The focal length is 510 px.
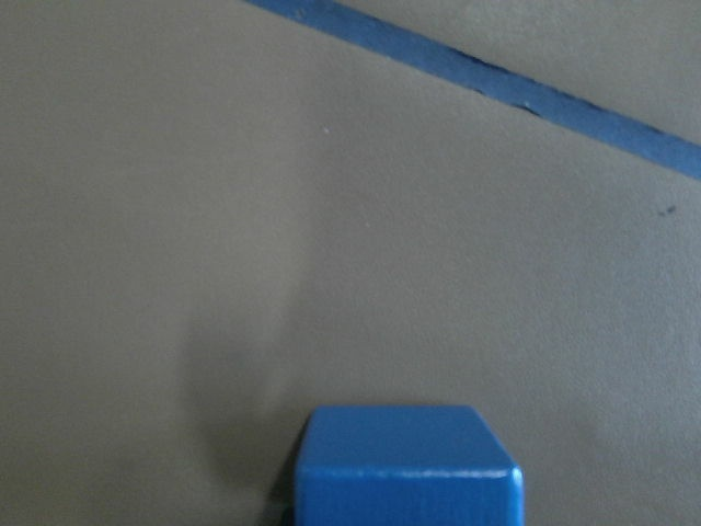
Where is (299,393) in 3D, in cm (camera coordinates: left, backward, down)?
(1.6, -15.7, 4.1)

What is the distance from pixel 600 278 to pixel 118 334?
15.0 centimetres

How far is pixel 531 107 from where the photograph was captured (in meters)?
0.157

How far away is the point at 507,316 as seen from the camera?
0.157 meters

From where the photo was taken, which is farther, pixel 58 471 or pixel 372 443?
pixel 58 471

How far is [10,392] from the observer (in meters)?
0.157

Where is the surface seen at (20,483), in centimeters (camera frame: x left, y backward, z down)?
(10.3, -15.7, 6.9)

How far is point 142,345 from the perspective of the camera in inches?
6.18

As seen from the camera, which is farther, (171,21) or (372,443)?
(171,21)

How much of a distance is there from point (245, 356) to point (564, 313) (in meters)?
0.100

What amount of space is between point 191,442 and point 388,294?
3.01 inches

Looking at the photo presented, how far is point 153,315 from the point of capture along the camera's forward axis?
0.157m

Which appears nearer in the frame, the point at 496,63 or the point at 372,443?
the point at 372,443

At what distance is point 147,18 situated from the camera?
15.7 cm

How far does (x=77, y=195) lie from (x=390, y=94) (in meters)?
0.102

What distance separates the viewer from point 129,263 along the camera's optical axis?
15.7cm

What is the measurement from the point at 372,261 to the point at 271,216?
0.113 ft

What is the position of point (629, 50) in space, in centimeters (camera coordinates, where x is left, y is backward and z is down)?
(-8.6, -15.7, -6.5)

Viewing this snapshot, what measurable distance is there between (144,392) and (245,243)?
0.056 meters

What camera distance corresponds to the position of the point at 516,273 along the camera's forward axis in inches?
6.18

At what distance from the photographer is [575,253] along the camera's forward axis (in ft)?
0.515
